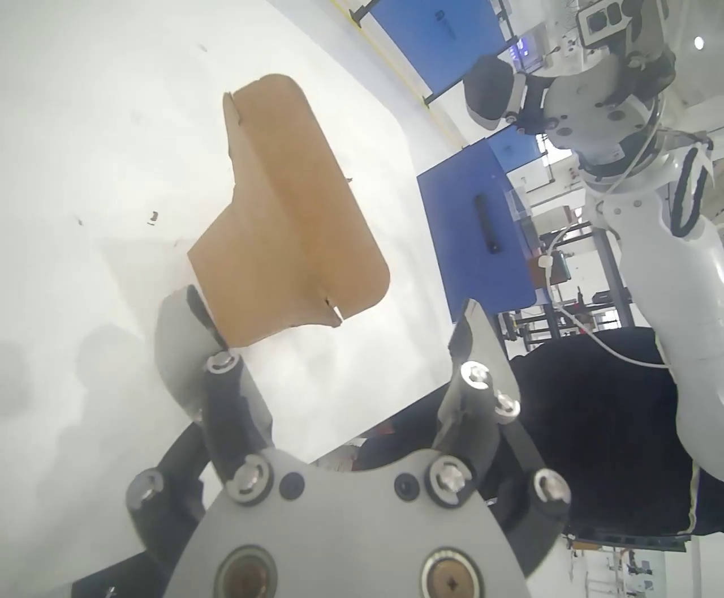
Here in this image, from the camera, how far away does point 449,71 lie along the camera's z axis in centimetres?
301.5

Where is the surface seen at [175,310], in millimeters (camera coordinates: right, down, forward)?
(-65, 4, 98)

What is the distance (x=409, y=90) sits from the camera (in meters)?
3.041

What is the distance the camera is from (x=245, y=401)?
7.8 centimetres

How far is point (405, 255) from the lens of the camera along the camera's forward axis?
48.2cm

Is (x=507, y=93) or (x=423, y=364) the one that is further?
(x=423, y=364)

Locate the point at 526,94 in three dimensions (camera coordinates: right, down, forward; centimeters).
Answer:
(15.1, -17.6, 21.9)

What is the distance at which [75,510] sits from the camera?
0.403 ft

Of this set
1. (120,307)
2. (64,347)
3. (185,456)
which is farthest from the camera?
(120,307)

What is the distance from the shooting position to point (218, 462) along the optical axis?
0.212 feet

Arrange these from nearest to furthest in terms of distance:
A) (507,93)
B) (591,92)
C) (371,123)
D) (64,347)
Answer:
(64,347) → (591,92) → (507,93) → (371,123)

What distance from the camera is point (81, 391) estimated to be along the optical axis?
0.139 m

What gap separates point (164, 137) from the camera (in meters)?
0.210

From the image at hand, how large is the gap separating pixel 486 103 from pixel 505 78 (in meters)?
0.028

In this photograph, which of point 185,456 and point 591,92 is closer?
point 185,456

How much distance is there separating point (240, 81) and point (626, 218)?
0.433 m

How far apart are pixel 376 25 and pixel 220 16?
10.801 ft

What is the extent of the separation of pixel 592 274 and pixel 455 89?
119.53 inches

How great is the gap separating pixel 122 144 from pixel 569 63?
6.898 meters

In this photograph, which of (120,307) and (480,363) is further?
(120,307)

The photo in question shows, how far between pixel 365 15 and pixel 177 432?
11.633 feet

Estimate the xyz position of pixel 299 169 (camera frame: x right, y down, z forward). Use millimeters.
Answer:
(-17, -42, 86)

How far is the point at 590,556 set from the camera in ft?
10.151
